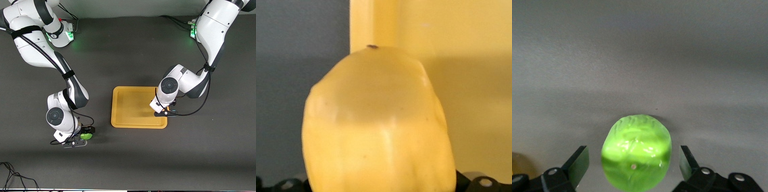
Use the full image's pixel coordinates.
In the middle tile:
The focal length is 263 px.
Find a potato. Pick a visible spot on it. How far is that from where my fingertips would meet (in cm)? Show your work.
Where the fingertips would meet: pixel (393, 166), depth ≈ 16.4 cm
Potato: pixel (378, 139), depth ≈ 8.8 cm
Forward = object depth - fingertip depth = 8.8 - 16.4 = -7.6 cm
Right of the fingertips ≈ 0.0 cm
Down from the fingertips ≈ -3.8 cm
Distance = sqrt(forward^2 + right^2 + down^2) = sqrt((-7.6)^2 + 0.0^2 + (-3.8)^2) = 8.5 cm
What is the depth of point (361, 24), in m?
0.149
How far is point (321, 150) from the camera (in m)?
0.091
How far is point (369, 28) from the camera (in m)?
0.150
